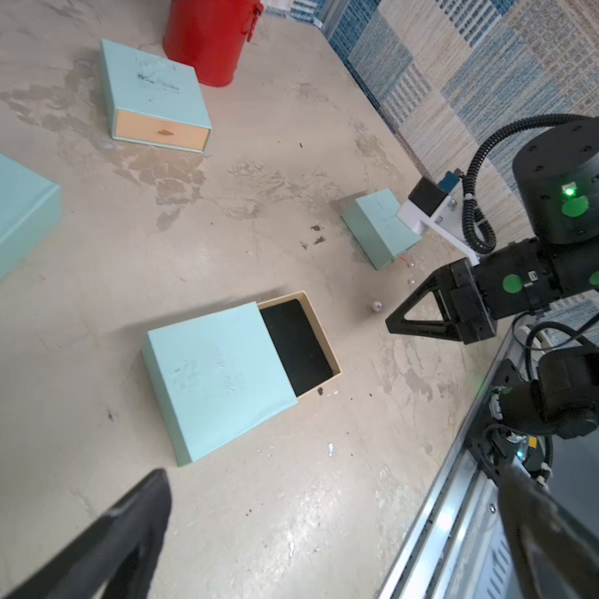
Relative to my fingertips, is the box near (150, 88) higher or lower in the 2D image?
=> higher
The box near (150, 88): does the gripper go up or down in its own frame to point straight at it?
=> up
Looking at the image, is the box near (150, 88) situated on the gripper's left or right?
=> left
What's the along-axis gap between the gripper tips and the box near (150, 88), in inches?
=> around 12.8 inches
